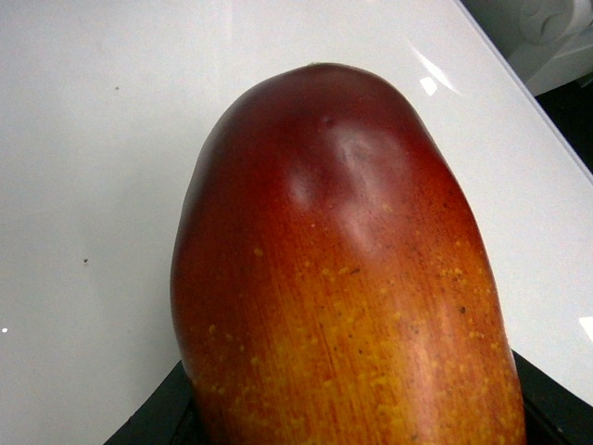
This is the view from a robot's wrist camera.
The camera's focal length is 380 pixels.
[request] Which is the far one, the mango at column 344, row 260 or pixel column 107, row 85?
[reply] Looks like pixel column 107, row 85.
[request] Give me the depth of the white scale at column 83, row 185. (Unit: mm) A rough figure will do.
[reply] About 127 mm from the camera.
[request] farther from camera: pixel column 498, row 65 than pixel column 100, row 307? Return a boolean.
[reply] True
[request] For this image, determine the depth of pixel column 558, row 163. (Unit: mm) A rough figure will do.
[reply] I'd say 183 mm.
